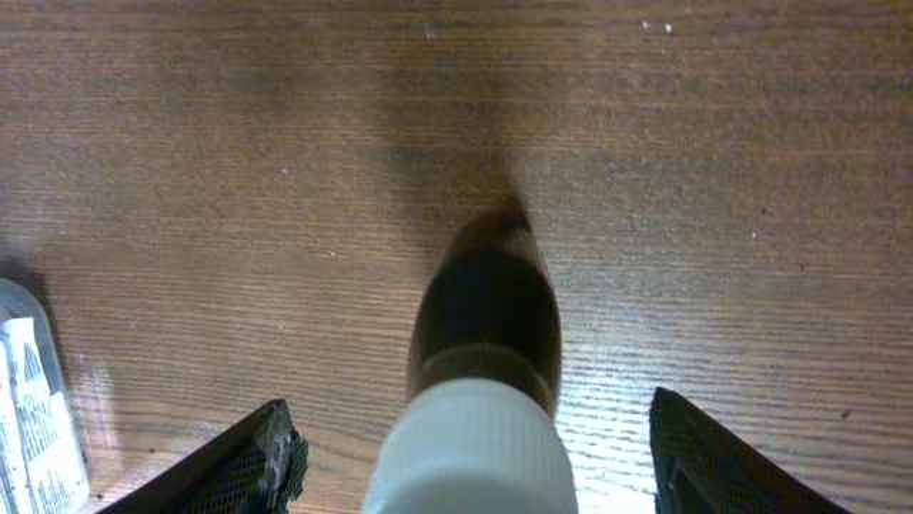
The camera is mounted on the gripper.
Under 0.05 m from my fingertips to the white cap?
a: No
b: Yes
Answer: b
